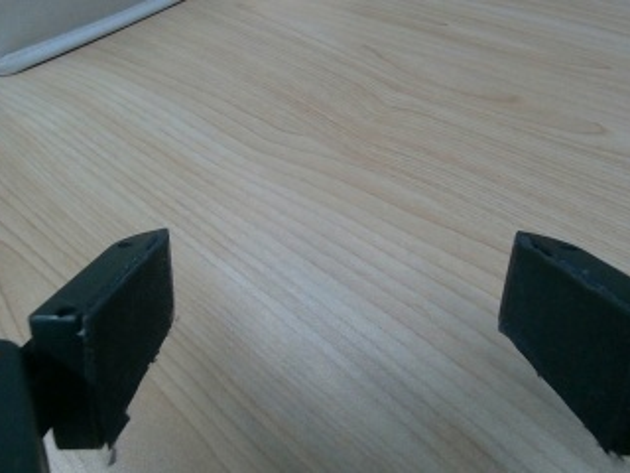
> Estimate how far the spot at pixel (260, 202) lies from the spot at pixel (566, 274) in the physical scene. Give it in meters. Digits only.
0.122
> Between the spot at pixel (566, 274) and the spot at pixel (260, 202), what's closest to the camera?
spot at pixel (566, 274)
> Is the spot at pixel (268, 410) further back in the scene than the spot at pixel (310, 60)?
no
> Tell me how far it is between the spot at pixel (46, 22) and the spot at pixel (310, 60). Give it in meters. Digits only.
0.170
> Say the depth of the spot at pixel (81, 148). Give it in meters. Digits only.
0.203
